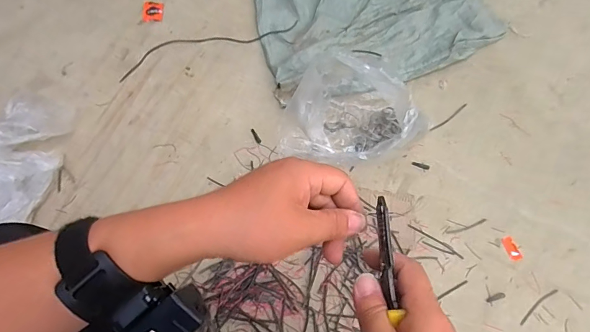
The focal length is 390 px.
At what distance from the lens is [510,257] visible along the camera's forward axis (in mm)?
791

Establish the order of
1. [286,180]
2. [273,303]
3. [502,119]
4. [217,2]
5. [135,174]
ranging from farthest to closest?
[217,2], [502,119], [135,174], [273,303], [286,180]

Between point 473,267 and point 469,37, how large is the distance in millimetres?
573

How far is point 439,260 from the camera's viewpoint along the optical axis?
783mm

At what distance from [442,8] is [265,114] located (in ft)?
1.89

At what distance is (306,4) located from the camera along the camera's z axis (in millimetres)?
1028

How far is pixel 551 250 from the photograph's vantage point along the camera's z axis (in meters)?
0.80

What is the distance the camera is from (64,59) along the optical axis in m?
0.94

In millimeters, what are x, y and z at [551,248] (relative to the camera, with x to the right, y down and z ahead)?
(536, 172, 799)

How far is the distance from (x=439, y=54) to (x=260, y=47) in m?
0.46

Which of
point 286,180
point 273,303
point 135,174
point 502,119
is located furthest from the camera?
point 502,119

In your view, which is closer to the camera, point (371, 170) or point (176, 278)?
point (176, 278)

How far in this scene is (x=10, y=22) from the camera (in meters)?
0.98

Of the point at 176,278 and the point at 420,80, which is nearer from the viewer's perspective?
the point at 176,278

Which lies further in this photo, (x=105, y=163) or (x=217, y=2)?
(x=217, y=2)

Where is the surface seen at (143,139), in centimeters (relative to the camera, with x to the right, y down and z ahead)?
(-33.6, -5.9, 85.6)

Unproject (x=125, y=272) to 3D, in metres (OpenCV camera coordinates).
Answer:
(-0.104, 0.066, 0.237)

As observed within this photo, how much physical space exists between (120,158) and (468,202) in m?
0.76

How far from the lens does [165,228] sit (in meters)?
0.23

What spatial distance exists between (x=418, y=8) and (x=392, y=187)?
1.705ft

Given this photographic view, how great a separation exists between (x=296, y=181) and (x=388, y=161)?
64.2 cm

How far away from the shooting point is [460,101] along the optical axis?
93.7 cm

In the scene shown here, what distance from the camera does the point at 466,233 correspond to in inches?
31.90
